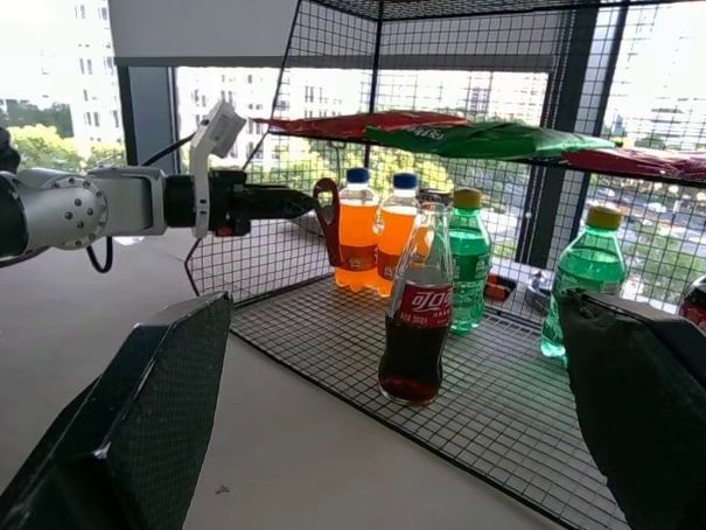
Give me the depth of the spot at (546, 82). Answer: 78.4 cm
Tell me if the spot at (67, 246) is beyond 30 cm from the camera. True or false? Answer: true
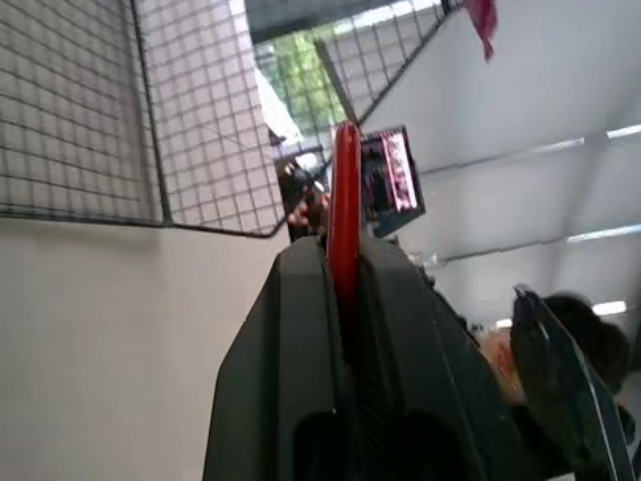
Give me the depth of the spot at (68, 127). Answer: 25.8 cm
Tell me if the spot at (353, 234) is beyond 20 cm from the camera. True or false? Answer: false
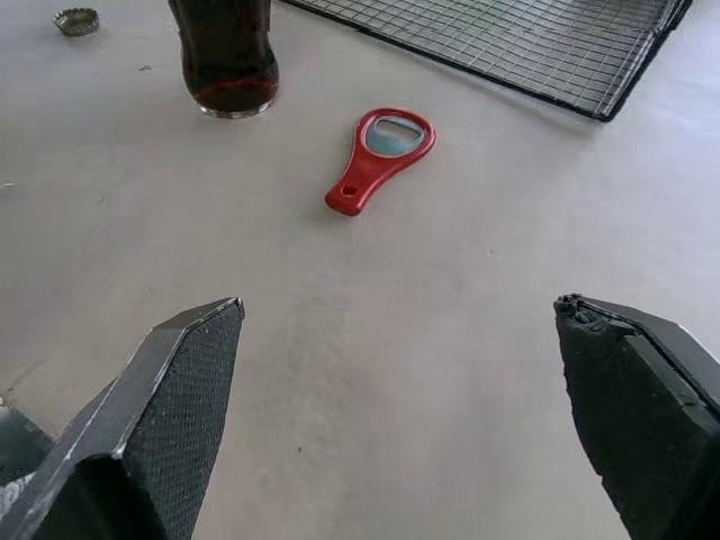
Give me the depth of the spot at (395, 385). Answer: 17.5 cm
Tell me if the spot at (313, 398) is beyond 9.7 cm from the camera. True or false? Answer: true
